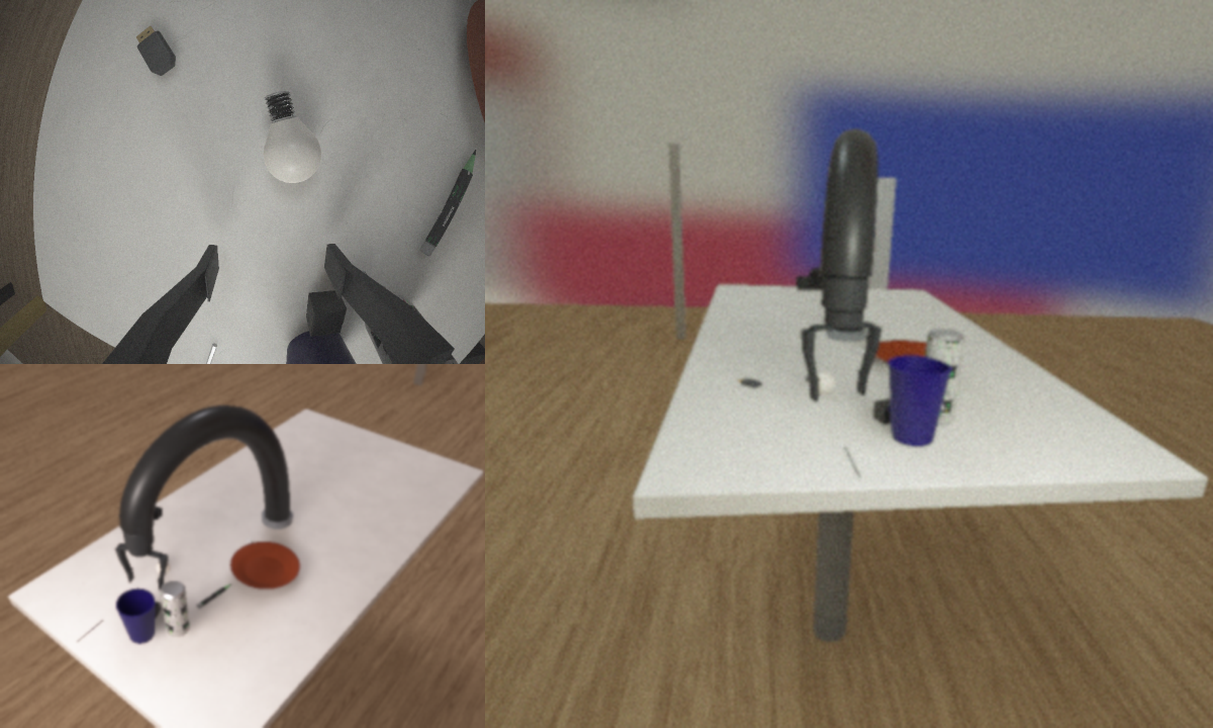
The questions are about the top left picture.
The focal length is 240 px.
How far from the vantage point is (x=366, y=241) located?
0.170m

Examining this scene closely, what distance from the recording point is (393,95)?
0.146 metres

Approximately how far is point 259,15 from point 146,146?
12.9 cm

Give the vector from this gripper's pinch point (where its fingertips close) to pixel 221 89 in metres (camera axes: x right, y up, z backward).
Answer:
(-0.036, 0.116, -0.001)

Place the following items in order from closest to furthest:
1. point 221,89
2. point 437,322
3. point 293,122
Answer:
point 293,122 → point 221,89 → point 437,322

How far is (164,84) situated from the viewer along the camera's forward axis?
159mm

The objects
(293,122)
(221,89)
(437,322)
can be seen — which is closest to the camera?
(293,122)

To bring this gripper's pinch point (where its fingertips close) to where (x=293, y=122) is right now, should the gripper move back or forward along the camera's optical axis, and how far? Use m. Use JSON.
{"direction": "back", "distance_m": 0.024}

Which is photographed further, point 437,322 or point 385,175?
point 437,322

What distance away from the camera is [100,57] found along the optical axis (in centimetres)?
15.7

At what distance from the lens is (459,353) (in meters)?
0.198

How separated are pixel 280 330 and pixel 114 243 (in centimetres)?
17.4

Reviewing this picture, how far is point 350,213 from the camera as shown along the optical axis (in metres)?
0.167

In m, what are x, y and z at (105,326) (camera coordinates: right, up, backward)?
(-0.167, -0.171, -0.216)

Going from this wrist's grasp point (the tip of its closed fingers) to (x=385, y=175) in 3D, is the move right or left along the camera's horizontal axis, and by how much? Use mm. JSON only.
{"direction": "right", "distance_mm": 89}

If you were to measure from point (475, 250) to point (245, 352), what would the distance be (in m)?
0.276

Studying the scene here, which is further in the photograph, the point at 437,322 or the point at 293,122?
the point at 437,322

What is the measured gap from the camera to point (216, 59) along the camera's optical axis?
0.152 meters

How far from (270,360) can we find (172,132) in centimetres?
24.4

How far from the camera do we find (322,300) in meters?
0.169

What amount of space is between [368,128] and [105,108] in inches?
8.04

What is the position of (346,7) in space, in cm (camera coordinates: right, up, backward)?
(7.8, 13.4, -13.5)

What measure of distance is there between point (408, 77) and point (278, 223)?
0.510 ft

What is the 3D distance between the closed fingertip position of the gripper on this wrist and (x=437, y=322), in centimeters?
24.8

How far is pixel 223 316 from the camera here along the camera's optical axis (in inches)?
7.68

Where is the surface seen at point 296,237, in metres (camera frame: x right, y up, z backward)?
(0.041, -0.042, -0.174)
